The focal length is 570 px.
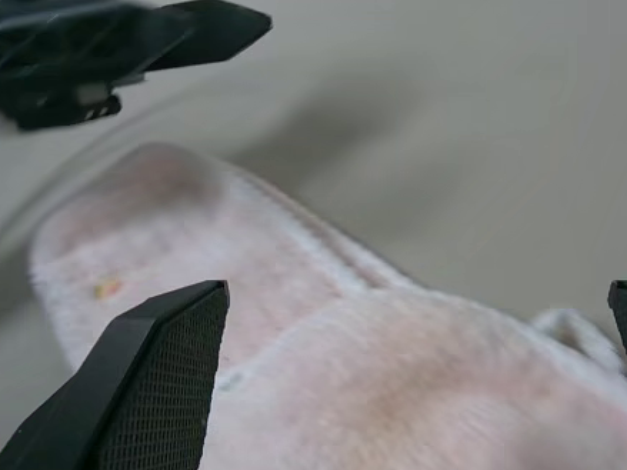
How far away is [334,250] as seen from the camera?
0.235 meters

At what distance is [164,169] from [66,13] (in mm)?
103

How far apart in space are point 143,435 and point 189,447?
0.015 m

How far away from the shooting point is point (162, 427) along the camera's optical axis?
0.073m

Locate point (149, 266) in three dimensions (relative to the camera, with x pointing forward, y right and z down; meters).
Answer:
(0.261, -0.074, 0.014)

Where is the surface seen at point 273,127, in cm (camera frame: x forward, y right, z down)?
(31.7, -2.2, -6.0)

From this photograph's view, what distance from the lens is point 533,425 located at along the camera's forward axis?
0.148 m

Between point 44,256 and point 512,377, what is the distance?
0.236 meters

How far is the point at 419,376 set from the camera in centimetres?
16.7

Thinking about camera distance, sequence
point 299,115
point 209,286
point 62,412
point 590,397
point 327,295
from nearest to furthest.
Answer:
point 62,412 < point 209,286 < point 590,397 < point 327,295 < point 299,115

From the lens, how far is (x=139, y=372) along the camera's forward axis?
0.069 metres

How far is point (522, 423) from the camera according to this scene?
149 mm

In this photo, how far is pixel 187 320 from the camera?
8.5 cm

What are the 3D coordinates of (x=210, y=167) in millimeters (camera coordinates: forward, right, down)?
(304, -54, -35)

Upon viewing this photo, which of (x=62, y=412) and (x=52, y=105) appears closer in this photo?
(x=62, y=412)

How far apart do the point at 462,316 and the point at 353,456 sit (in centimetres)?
5.5

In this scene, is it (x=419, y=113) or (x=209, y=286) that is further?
(x=419, y=113)

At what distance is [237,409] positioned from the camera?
184mm

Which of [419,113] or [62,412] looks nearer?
[62,412]

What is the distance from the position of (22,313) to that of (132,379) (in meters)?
0.244

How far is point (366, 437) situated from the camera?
0.161 metres

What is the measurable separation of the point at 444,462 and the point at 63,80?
20.0 cm

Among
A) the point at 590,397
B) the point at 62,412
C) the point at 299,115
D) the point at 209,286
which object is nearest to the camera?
the point at 62,412
